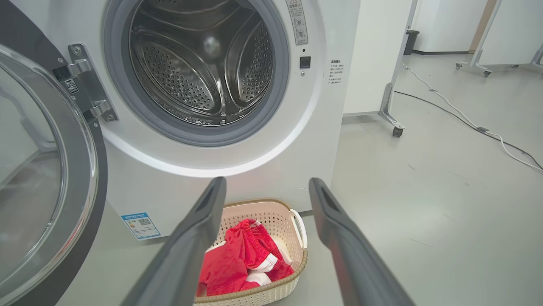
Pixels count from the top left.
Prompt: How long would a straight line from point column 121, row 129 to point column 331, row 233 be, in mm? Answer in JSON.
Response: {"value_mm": 471}

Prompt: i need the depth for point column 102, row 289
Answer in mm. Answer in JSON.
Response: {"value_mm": 493}

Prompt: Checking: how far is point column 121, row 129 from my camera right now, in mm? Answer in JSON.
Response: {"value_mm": 413}

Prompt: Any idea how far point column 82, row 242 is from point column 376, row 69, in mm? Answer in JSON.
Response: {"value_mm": 1177}

